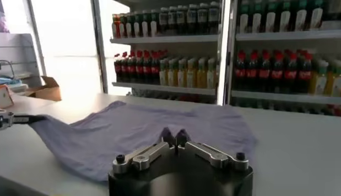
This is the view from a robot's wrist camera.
**Estimate the distance that separates the T-shirt located at (x=130, y=133) and the white table located at (x=300, y=155). A rough figure will do.**
about 44 cm

**What's the distance from my viewpoint to pixel (x=14, y=45)? A rough figure will do.**
about 277 cm

**What is the distance between pixel (x=65, y=81) and pixel (x=55, y=129), measured point to point? A rough figure will do.**
about 267 cm

**Tell me if pixel (x=65, y=81) is nearer to the camera than 100 cm. Yes or no?**
no

**How far off is pixel (x=208, y=66) from whoever took this picture? A rough figure will do.**
about 126 cm

